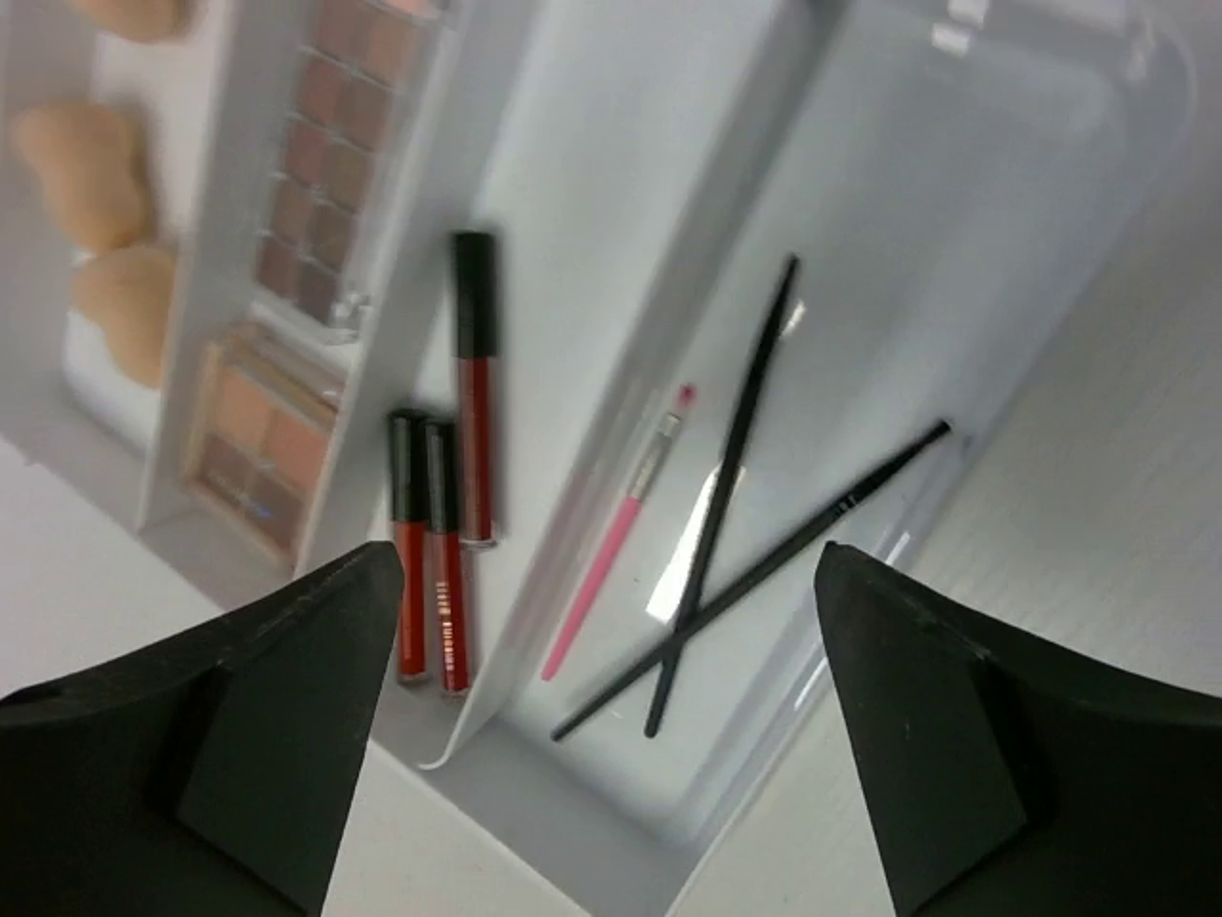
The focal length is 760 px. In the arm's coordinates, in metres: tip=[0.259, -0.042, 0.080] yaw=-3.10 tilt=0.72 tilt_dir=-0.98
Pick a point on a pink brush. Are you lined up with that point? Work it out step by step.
Pink brush: pixel (646, 472)
Where the gripper would land if it went straight down: (722, 461)
Offset right in the picture ≈ -0.024 m
Offset up in the picture ≈ -0.006 m
Picture right, in the arm's axes = (cos(yaw), sin(yaw)) = (cos(-3.10), sin(-3.10)) = (-0.999, -0.042)
Picture up, in the arm's axes = (-sin(yaw), cos(yaw)) = (0.042, -0.999)
Move = offset right * picture right + offset up * picture up = -0.024 * (-0.999, -0.042) + (-0.006) * (0.042, -0.999) = (0.024, 0.007) m
New position = tip + move = (0.259, -0.042) + (0.024, 0.007) = (0.283, -0.035) m
Length of the move = sqrt(0.024^2 + 0.007^2) = 0.025 m
Lined up (within 0.02 m)? 0.025 >= 0.02, so no
